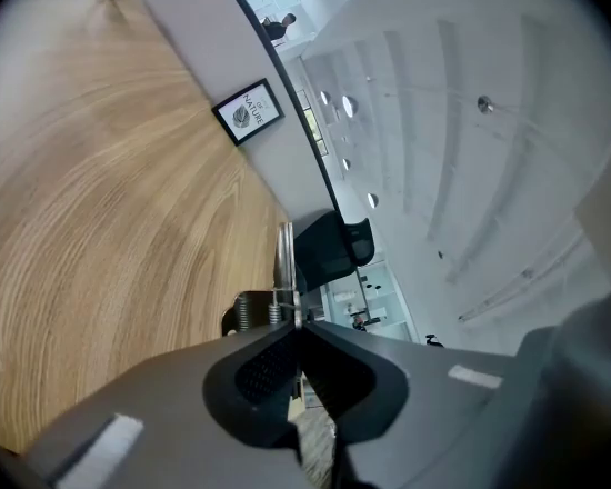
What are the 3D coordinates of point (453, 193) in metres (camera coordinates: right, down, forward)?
(3.407, -1.143, 3.035)

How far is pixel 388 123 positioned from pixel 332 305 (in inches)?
212.86

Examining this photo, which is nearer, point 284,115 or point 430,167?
point 284,115

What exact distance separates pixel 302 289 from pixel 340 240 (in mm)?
390

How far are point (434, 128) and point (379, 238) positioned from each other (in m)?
3.815

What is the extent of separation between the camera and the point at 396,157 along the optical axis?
4.606m

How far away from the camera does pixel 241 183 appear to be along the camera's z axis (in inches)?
19.11

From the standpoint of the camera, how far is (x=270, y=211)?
2.135 feet

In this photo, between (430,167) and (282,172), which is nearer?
(282,172)

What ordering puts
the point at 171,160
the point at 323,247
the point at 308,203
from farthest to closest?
the point at 323,247 → the point at 308,203 → the point at 171,160

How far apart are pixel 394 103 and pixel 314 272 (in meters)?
4.952

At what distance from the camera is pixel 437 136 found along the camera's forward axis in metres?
2.681

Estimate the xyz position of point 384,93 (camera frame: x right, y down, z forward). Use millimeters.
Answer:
(2172, -4046, 3340)

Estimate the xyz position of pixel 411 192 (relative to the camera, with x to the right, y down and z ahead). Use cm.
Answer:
(340.9, -164.5, 474.4)

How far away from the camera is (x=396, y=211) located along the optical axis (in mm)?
5964

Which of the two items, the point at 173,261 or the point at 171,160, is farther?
the point at 171,160

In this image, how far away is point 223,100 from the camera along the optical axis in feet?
1.312

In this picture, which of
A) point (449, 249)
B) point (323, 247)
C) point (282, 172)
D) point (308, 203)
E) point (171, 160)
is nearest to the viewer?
point (171, 160)

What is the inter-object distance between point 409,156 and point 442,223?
210.9 centimetres

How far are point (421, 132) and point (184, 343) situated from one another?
4.980 metres

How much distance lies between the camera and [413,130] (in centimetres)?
327.8

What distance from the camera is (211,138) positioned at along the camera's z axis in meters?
0.382

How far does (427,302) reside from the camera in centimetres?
410.4
